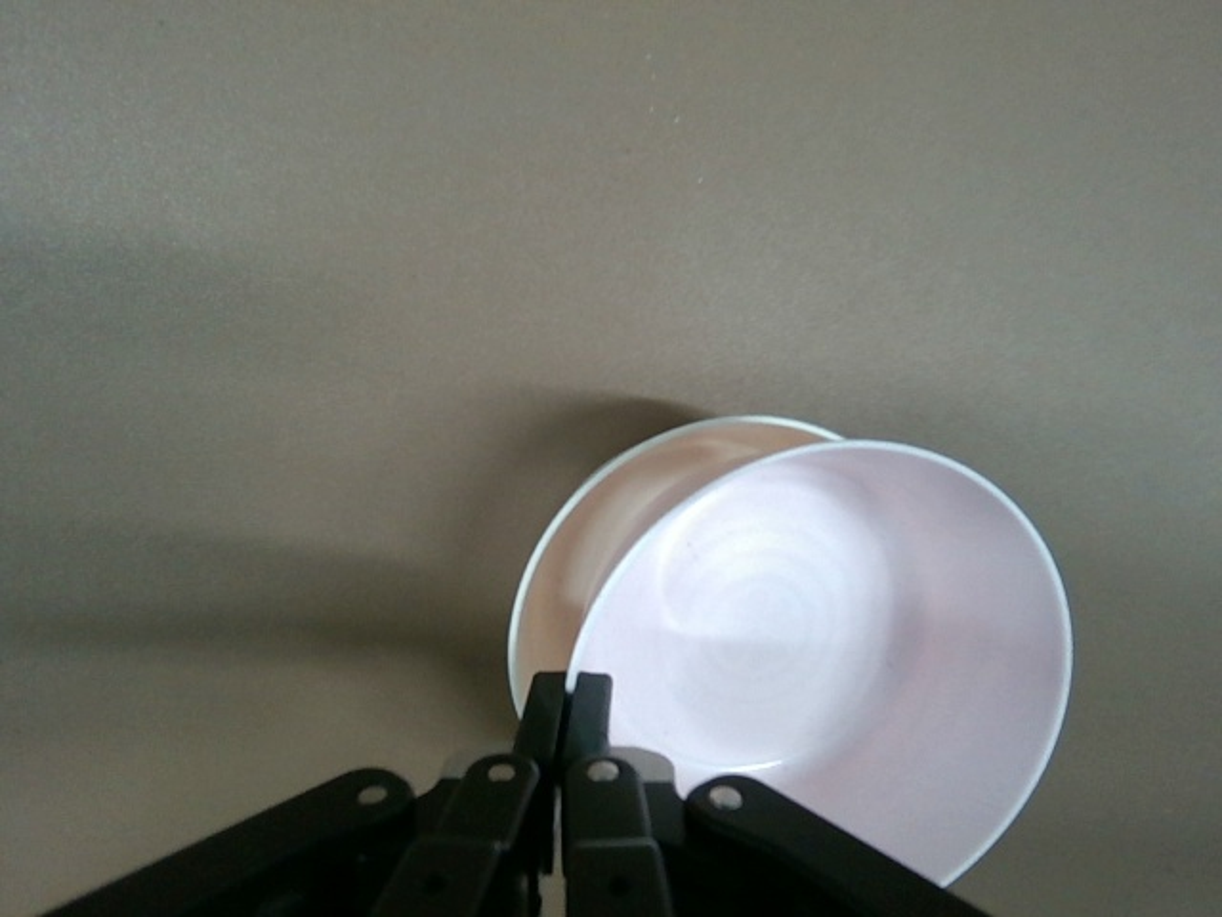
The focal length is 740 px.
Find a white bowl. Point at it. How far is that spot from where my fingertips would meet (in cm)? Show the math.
Where the fingertips would meet: at (570, 746), depth ≈ 16.4 cm
White bowl: at (837, 629), depth ≈ 19.9 cm
Forward = object depth − fingertip depth = 19.9 − 16.4 = 3.5 cm
Right of the fingertips ≈ 7.0 cm
Down from the fingertips ≈ -1.8 cm
Distance = √(forward² + right² + down²) = √(3.5² + 7.0² + (-1.8)²) = 8.0 cm
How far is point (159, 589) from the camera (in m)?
0.20
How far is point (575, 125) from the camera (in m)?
0.19
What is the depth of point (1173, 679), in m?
0.26
